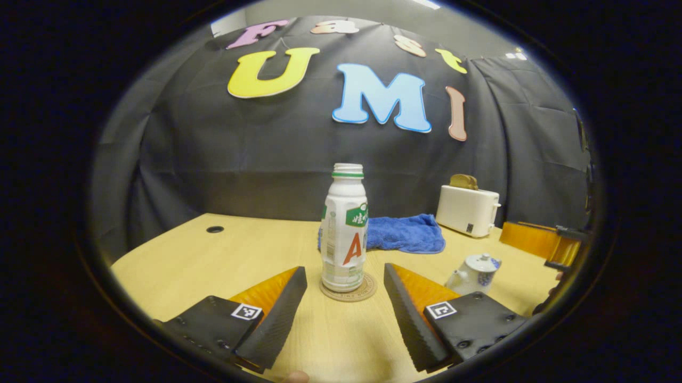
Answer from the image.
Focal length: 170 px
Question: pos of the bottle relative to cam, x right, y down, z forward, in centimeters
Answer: (0.5, 3.1, 19.9)

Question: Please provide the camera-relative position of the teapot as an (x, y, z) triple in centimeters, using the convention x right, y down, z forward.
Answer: (19.2, 14.5, 16.1)

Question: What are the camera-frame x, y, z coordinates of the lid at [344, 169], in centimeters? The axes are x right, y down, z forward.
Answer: (0.5, -3.3, 19.9)

